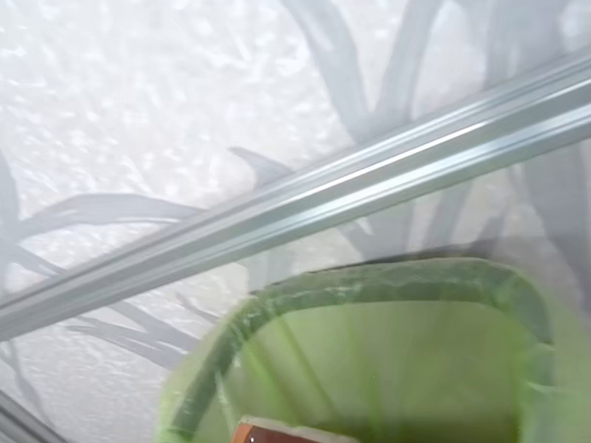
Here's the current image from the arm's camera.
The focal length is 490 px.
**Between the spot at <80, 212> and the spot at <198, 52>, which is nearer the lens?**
The spot at <198, 52>

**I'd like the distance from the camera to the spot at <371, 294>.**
~37.2cm

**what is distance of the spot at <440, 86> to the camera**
~31.2cm

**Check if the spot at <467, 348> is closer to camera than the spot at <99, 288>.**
Yes

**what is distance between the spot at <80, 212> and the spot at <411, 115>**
~27.3cm

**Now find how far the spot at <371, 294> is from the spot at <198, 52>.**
~19.6cm

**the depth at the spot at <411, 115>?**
~32.3cm

